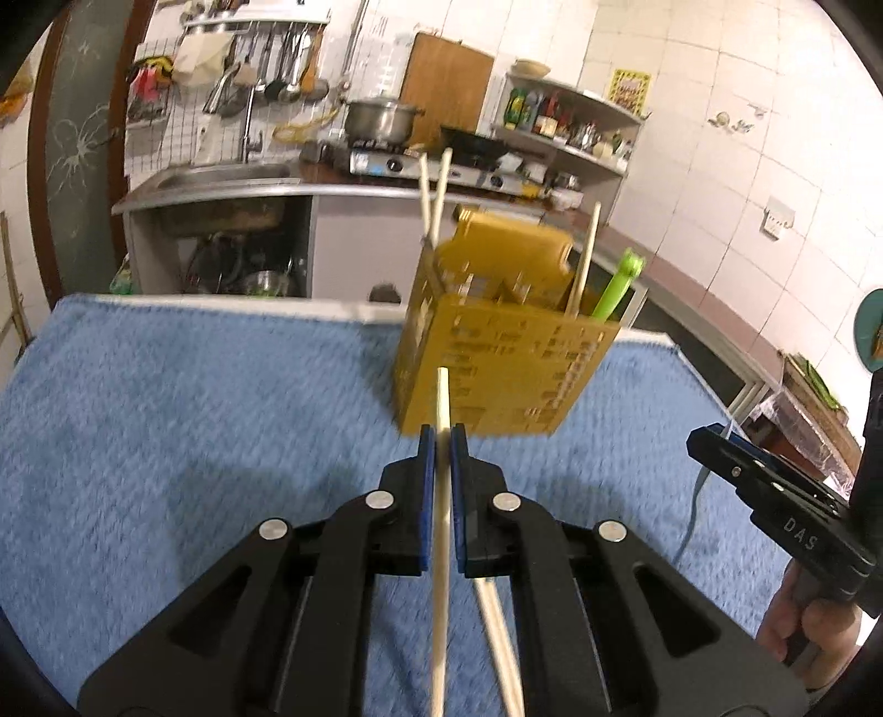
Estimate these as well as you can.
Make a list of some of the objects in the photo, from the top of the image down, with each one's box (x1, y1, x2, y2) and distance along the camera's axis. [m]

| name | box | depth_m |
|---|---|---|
| wooden cutting board | [400, 33, 494, 146] | 1.216 |
| corner shelf | [507, 72, 643, 132] | 1.332 |
| silver cooking pot | [344, 97, 424, 145] | 0.949 |
| corner shelf | [492, 125, 626, 178] | 1.708 |
| black wok | [440, 125, 508, 161] | 1.162 |
| gas stove | [332, 145, 526, 196] | 0.890 |
| metal sink | [157, 164, 291, 189] | 0.769 |
| green plastic stick | [592, 249, 645, 321] | 0.224 |

